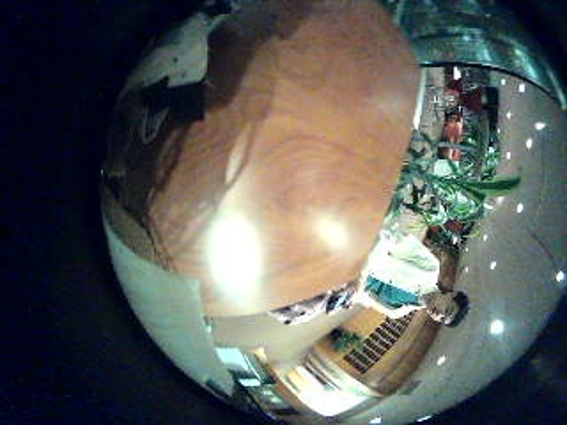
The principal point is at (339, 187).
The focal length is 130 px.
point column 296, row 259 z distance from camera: 16.0 cm
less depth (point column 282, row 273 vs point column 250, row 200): Point column 250, row 200
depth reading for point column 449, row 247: 434.4 cm
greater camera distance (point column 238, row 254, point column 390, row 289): Point column 390, row 289
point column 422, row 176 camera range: 53.1 cm
